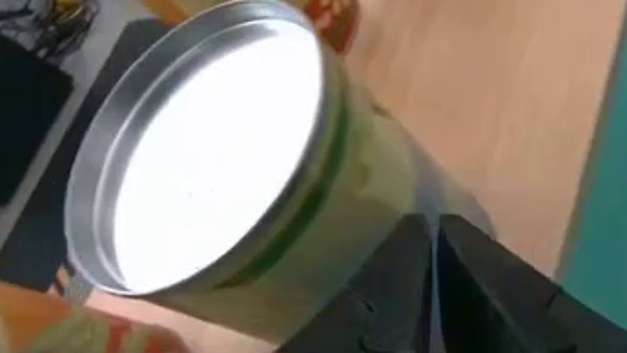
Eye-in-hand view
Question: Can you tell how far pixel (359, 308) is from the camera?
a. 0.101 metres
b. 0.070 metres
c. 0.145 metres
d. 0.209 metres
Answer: b

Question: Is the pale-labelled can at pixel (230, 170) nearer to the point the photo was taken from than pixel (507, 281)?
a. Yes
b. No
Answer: b

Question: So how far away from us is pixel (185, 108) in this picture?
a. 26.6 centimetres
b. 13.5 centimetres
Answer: b

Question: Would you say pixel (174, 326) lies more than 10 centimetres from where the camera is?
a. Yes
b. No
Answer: a

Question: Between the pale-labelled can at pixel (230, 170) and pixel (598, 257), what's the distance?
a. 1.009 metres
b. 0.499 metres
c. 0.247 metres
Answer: c

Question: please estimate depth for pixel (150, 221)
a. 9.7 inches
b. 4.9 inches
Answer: b

